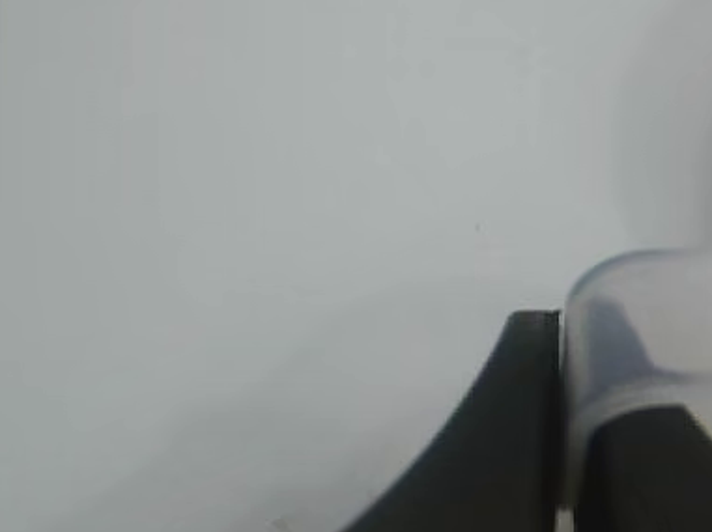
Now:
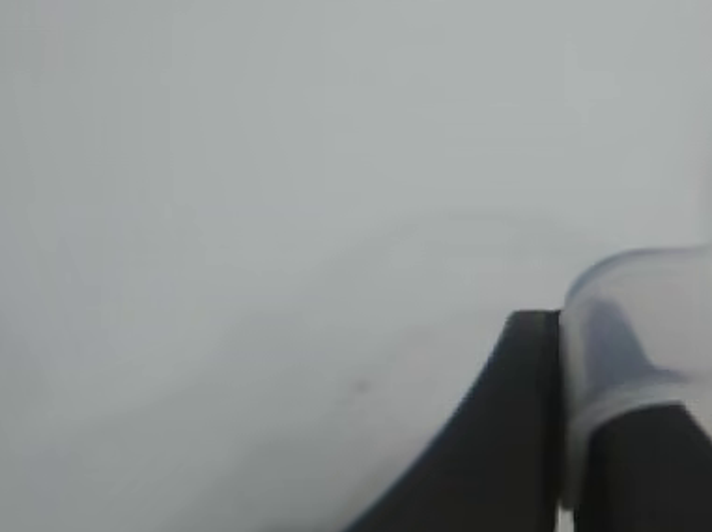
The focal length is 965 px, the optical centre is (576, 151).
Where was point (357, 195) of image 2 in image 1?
[226, 287]
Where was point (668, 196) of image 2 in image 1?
[579, 224]
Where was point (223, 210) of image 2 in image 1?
[61, 336]
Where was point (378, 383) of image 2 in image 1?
[302, 501]
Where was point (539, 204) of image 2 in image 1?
[440, 258]
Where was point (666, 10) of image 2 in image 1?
[524, 31]
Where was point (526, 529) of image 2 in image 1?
on the gripper
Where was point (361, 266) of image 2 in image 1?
[250, 368]
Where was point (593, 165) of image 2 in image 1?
[489, 205]
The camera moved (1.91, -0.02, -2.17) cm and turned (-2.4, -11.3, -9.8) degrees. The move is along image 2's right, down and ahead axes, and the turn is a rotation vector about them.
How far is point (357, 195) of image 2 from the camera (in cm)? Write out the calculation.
Match in image 1: (226, 287)
Lens distortion: small
Without the rotation = (226, 287) rotated by (2.4, 11.3, 9.8) degrees = (416, 198)
Disparity in x = 416 - 357 = 59 px
Pixels from centre = 416 - 576 = -160 px
Depth = (focal length * move right - pixels from centre * move ahead) / disparity = (965 * 1.91 - (-160) * (-2.17)) / 59 = (1843.15 - 347.2) / 59 = 1495.95 / 59 = 25.4 cm
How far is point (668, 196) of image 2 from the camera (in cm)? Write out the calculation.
Match in image 1: (579, 224)
Lens distortion: small
Without the rotation = (579, 224) rotated by (2.4, 11.3, 9.8) degrees = (761, 200)
Disparity in x = 761 - 668 = 93 px
Pixels from centre = 761 - 576 = 185 px
Depth = (focal length * move right - pixels from centre * move ahead) / disparity = (965 * 1.91 - 185 * (-2.17)) / 93 = (1843.15 - (-401.45)) / 93 = 2244.6 / 93 = 24.1 cm
